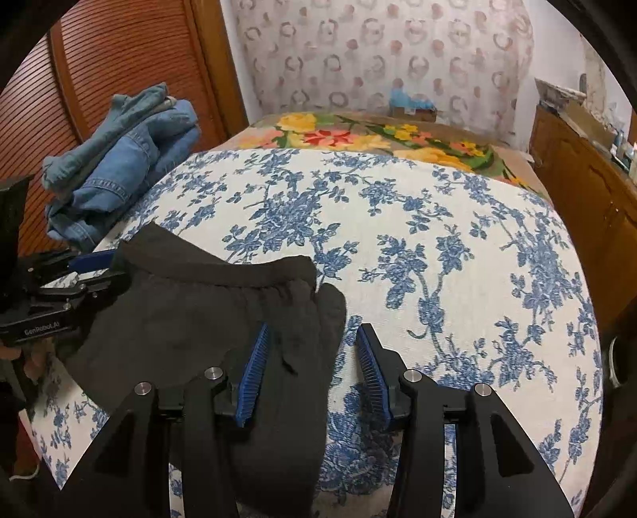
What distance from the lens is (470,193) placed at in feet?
0.642

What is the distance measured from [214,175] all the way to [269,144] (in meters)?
0.794

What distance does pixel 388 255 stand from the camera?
0.163 meters

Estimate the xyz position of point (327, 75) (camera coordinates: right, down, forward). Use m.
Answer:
(0.118, -1.467, 1.490)

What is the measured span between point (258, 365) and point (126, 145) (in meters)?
0.308

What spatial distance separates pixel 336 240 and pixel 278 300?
6.6 centimetres

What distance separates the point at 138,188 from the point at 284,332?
11.24 inches

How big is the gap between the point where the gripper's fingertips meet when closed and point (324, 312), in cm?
1.3

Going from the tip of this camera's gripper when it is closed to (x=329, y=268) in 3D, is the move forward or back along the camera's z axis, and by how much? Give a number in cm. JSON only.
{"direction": "forward", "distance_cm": 3.4}

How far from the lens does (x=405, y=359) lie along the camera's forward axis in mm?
117

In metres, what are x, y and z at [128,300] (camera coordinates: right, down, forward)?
(-0.145, 0.029, 0.153)

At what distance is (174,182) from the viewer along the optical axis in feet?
0.978

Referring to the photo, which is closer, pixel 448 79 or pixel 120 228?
pixel 120 228

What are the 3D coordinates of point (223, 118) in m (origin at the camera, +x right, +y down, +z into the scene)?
(-0.490, -0.806, 1.123)

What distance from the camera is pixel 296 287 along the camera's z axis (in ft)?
0.460

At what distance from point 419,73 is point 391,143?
1.037 metres

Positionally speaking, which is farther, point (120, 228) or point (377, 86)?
point (377, 86)

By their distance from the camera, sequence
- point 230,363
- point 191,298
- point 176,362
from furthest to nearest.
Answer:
1. point 191,298
2. point 176,362
3. point 230,363

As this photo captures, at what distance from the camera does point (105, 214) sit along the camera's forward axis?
22.2 cm

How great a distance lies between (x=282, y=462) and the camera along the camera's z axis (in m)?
0.078

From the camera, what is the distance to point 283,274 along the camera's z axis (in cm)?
14.6

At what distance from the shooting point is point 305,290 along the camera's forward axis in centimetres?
13.9

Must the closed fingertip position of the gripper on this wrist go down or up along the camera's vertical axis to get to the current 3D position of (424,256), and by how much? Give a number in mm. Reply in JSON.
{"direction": "up", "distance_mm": 42}

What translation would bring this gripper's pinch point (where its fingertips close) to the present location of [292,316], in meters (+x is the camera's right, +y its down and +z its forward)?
(-0.011, -0.009, -0.002)

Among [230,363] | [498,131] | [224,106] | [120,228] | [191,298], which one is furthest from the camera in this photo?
[498,131]

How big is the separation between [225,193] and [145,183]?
0.140 m

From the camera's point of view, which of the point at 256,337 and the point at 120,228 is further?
the point at 120,228
